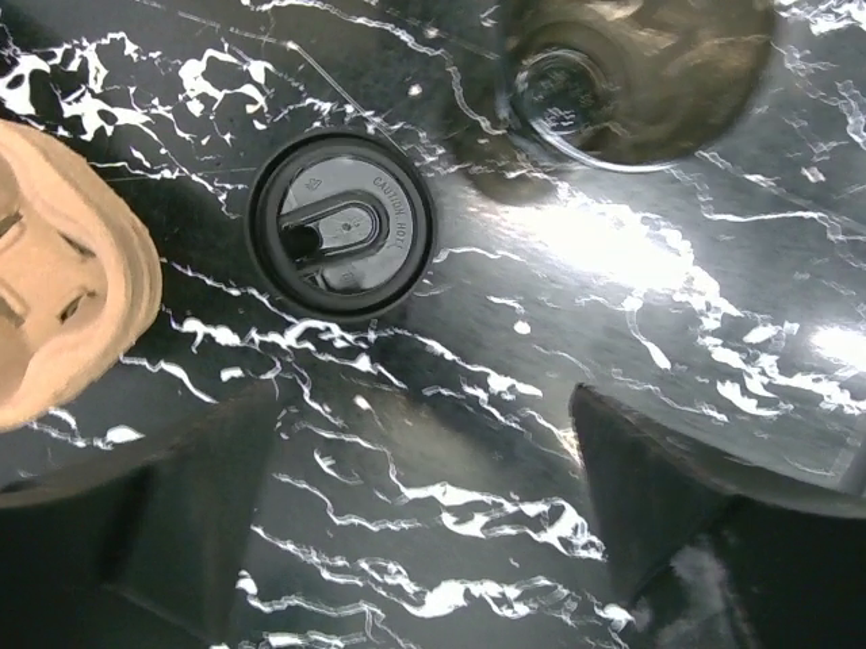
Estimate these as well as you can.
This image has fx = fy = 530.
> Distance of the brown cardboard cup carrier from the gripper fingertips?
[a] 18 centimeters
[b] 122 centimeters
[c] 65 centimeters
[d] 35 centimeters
[a]
